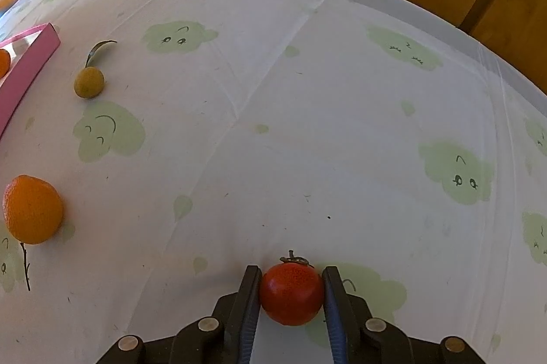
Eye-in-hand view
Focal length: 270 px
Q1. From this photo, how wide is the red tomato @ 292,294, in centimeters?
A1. 2.9cm.

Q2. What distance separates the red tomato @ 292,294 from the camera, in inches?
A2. 4.2in.

